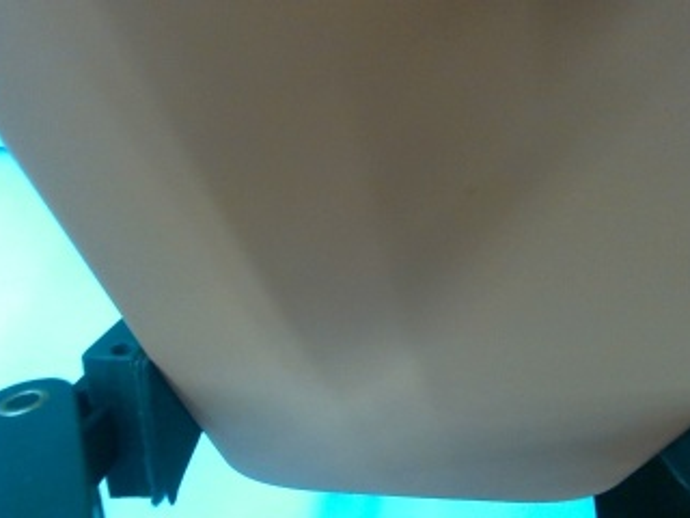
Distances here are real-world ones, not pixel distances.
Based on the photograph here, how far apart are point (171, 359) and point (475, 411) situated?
46 millimetres

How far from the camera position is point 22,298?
0.657 ft

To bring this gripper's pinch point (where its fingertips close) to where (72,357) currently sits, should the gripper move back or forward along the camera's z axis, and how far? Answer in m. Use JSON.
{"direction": "forward", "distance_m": 0.072}

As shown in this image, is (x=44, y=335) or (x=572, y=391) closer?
(x=572, y=391)

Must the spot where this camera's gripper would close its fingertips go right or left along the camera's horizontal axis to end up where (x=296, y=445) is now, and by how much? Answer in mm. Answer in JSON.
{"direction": "left", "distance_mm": 22}

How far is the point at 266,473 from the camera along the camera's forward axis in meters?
0.095

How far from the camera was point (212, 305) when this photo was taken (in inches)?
2.42

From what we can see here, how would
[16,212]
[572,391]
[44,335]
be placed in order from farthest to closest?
1. [16,212]
2. [44,335]
3. [572,391]

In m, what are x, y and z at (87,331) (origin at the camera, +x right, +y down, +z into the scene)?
(-0.103, 0.029, 0.191)

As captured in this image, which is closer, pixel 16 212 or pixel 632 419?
pixel 632 419

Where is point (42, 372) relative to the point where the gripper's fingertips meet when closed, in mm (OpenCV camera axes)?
(-130, 36, 70)

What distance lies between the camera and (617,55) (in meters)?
0.035

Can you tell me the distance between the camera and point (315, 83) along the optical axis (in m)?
0.040

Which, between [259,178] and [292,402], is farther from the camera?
[292,402]

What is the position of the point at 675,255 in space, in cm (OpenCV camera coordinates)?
(3.4, 0.0, 4.7)

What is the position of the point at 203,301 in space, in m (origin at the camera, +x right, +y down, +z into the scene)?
(-0.018, 0.005, 0.061)

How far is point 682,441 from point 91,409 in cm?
9.1

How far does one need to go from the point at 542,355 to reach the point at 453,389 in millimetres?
14

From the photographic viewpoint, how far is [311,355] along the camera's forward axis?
0.214 feet

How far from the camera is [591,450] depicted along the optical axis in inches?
2.86

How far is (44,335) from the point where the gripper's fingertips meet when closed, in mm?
157

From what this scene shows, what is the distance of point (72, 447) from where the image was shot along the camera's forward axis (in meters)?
0.059

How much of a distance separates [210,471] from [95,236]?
0.129 m

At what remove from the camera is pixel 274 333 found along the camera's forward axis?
6.3cm

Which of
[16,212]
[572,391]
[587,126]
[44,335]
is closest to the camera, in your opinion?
[587,126]

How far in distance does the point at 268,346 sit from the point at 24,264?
0.194 metres

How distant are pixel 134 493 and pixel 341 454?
34 mm
